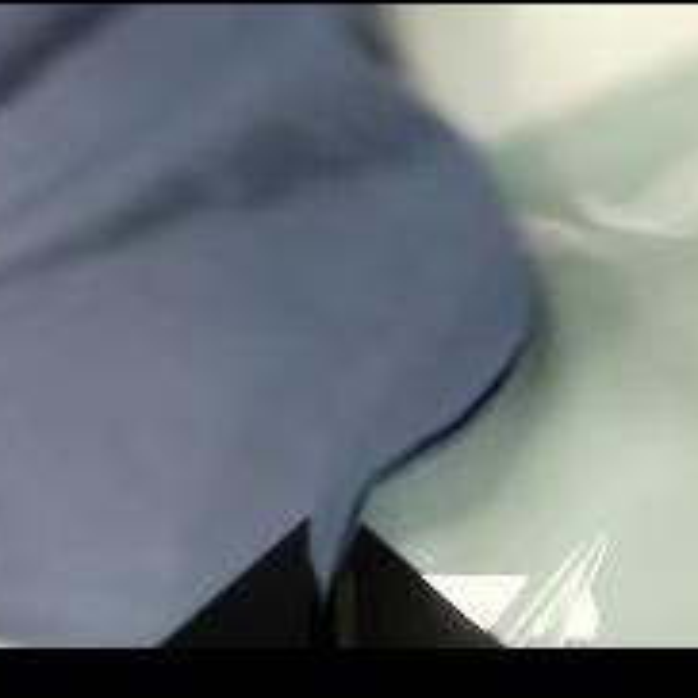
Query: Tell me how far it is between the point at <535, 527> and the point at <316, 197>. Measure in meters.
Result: About 0.09 meters.
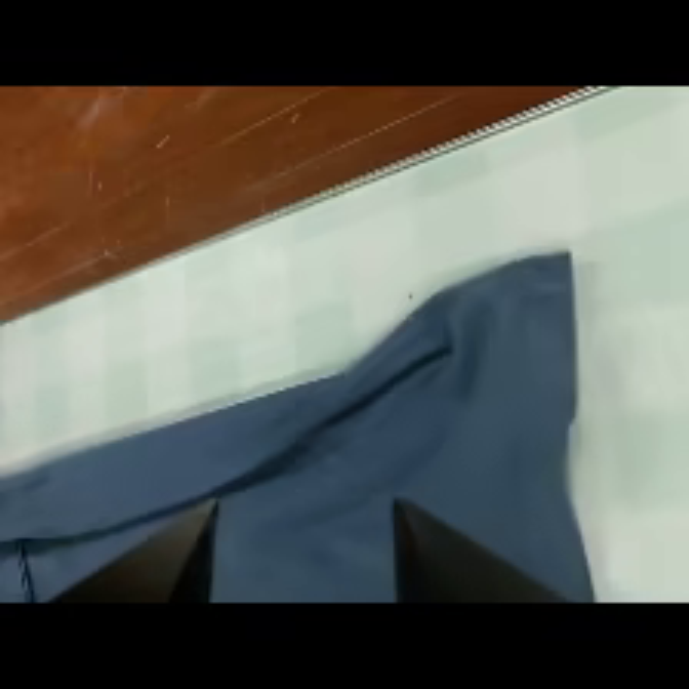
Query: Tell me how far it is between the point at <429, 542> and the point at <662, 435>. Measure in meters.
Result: About 0.17 meters.
